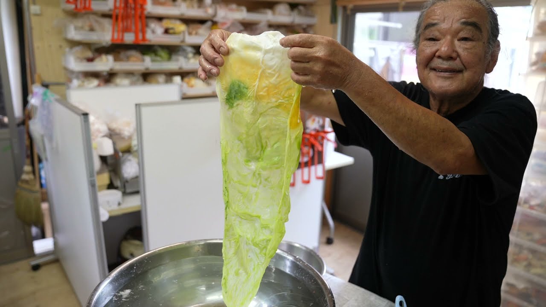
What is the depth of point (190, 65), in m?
3.77
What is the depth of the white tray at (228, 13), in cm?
374.6
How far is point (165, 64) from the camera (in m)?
3.64
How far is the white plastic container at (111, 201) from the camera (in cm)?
240.8
